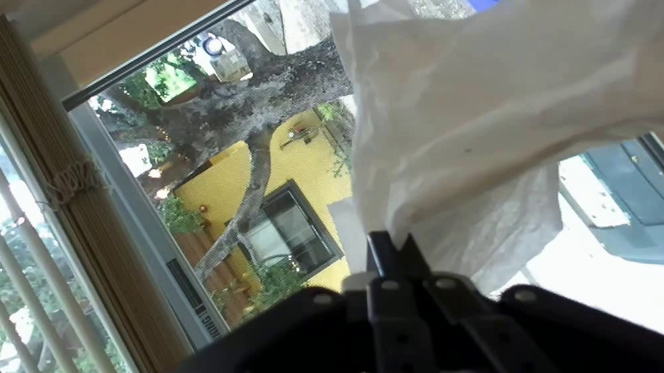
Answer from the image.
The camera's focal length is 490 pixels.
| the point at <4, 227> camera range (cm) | 32 |
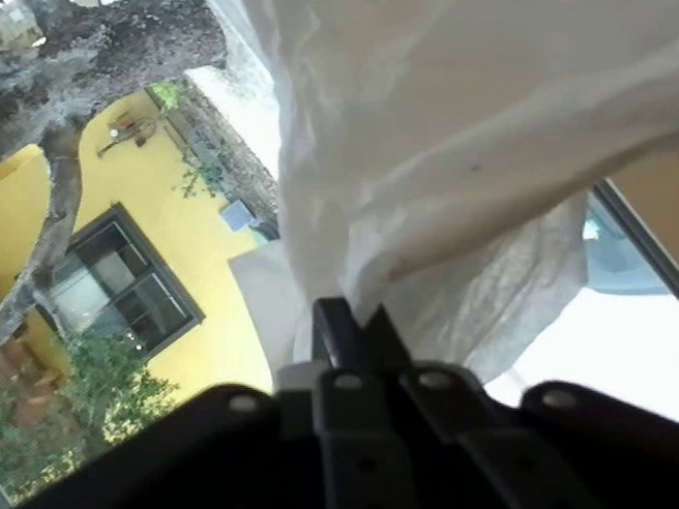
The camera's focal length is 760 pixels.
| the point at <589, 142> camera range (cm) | 16 |
